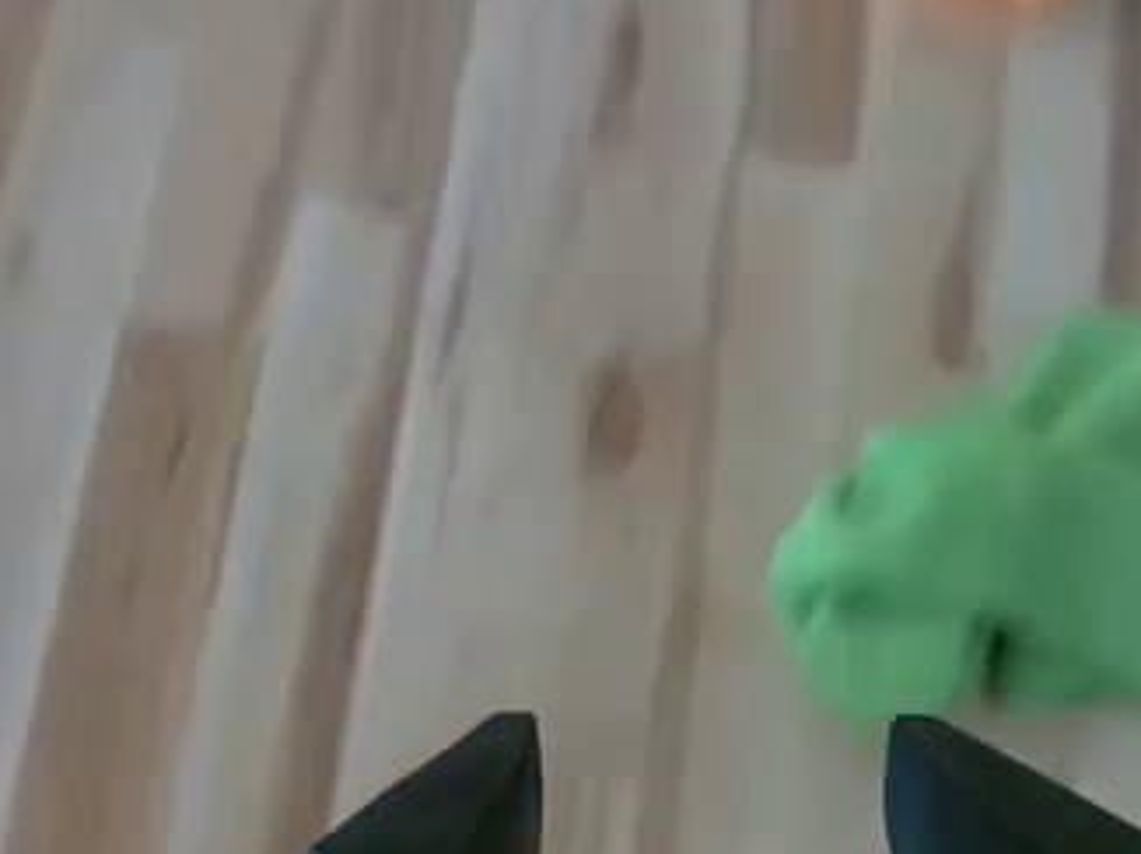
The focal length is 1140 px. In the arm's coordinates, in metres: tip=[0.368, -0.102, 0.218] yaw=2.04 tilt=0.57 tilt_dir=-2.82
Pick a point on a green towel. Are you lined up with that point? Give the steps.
Green towel: pixel (1125, 603)
Where the gripper would land: (592, 805)
Error right in the image ≈ 0.148 m
Error up in the image ≈ 0.055 m
Image right, in the arm's axes = (cos(yaw), sin(yaw)) = (cos(2.04), sin(2.04)) = (-0.452, 0.892)
Image up, in the arm's axes = (-sin(yaw), cos(yaw)) = (-0.892, -0.452)
Move = error right × image right + error up × image up = 0.148 × (-0.452, 0.892) + 0.055 × (-0.892, -0.452) = (-0.116, 0.107) m
Target = tip + move = (0.368, -0.102) + (-0.116, 0.107) = (0.252, 0.005) m
Distance to move = √((-0.116)² + 0.107²) = 0.158 m
Lined up (within 0.02 m)? 0.158 ≥ 0.02, so no
